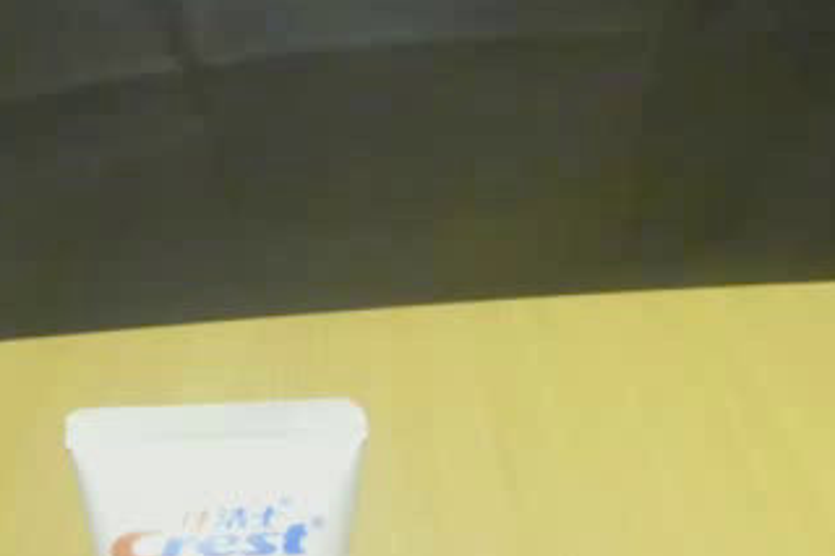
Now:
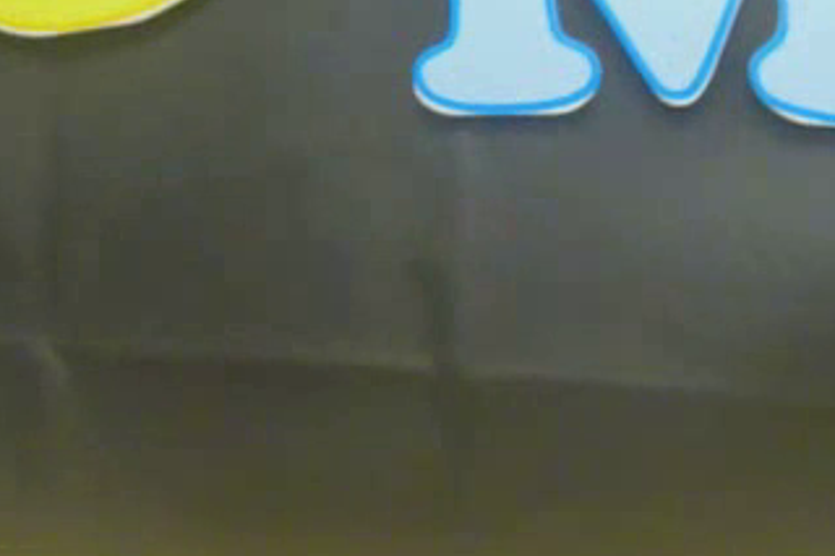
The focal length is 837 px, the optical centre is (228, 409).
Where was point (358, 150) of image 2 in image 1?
out of view
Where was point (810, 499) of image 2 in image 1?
[563, 148]
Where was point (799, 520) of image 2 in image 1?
[558, 169]
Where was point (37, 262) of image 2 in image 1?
out of view
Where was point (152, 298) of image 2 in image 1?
out of view
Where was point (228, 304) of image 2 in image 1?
out of view
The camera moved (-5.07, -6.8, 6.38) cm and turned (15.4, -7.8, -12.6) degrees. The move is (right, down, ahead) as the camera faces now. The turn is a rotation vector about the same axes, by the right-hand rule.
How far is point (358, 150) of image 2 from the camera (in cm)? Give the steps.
In image 1: out of view, so can't triangulate
Depth ≈ 50.9 cm
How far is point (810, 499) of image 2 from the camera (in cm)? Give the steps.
In image 1: (563, 148)
Lens distortion: too large to triangulate
Depth ≈ 43.9 cm
